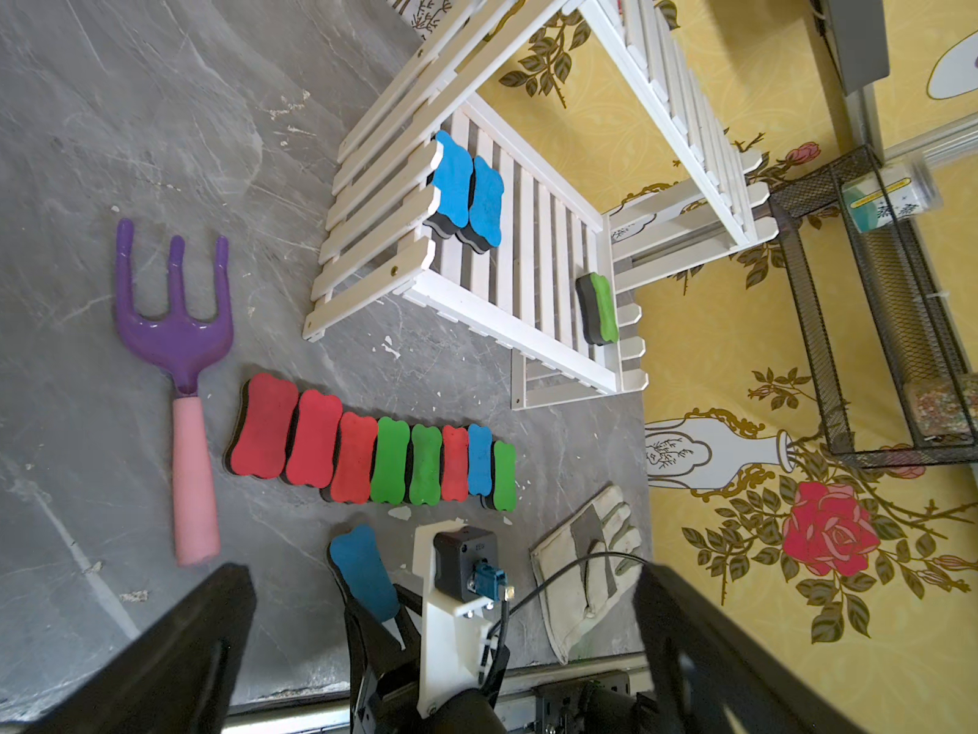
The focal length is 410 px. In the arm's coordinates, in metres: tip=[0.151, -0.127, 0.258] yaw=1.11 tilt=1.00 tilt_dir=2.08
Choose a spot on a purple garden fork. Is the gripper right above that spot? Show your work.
Purple garden fork: pixel (184, 345)
Going straight down, the gripper lands at: (196, 528)
Gap right in the picture ≈ -0.022 m
Gap up in the picture ≈ 0.115 m
Picture right, in the arm's axes = (cos(yaw), sin(yaw)) = (cos(1.11), sin(1.11)) = (0.445, 0.896)
Picture up, in the arm's axes = (-sin(yaw), cos(yaw)) = (-0.896, 0.445)
Move = gap right × picture right + gap up × picture up = -0.022 × (0.445, 0.896) + 0.115 × (-0.896, 0.445) = (-0.113, 0.031) m
New position = tip + move = (0.151, -0.127) + (-0.113, 0.031) = (0.038, -0.096) m
Distance to move = √((-0.113)² + 0.031²) = 0.117 m
Lined up (within 0.02 m)? 0.117 ≥ 0.02, so no
